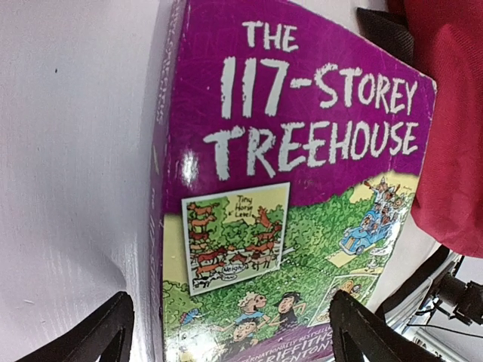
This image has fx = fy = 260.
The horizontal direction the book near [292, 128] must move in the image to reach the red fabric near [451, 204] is right.
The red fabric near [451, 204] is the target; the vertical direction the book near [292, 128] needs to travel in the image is down.
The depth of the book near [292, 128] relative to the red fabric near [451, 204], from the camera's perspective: closer.
